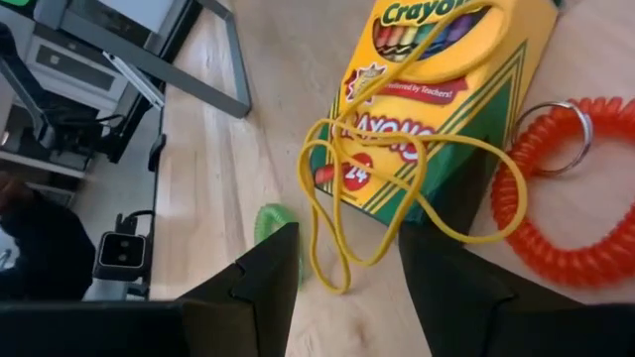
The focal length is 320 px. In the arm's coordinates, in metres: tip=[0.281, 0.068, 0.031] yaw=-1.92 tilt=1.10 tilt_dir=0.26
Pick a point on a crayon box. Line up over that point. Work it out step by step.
Crayon box: pixel (436, 89)
Spot straight below the gripper: (413, 251)
Gap right in the picture ≈ 0.034 m
Gap up in the picture ≈ 0.050 m
Picture right, in the arm's axes = (cos(yaw), sin(yaw)) = (cos(-1.92), sin(-1.92)) = (-0.342, -0.940)
Picture up, in the arm's axes = (-sin(yaw), cos(yaw)) = (0.940, -0.342)
Move = gap right * picture right + gap up * picture up = 0.034 * (-0.342, -0.940) + 0.050 * (0.940, -0.342) = (0.035, -0.049) m
Target = tip + move = (0.281, 0.068) + (0.035, -0.049) = (0.316, 0.019) m
Distance to move = sqrt(0.035^2 + (-0.049)^2) = 0.060 m
Already lined up (within 0.02 m)? 0.060 >= 0.02, so no
